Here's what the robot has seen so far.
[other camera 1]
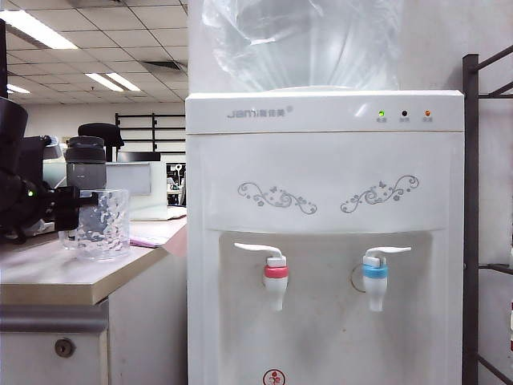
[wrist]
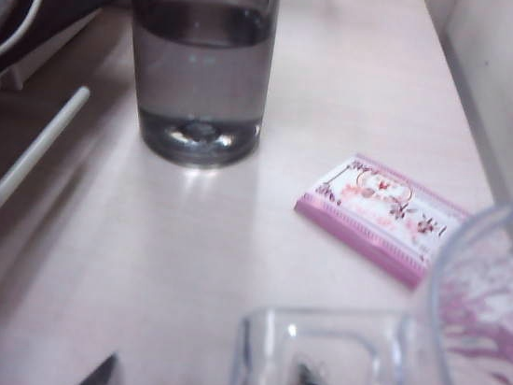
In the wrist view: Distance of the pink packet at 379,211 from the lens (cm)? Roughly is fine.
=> 21 centimetres
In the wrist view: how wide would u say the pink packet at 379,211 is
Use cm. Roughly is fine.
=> 6 centimetres
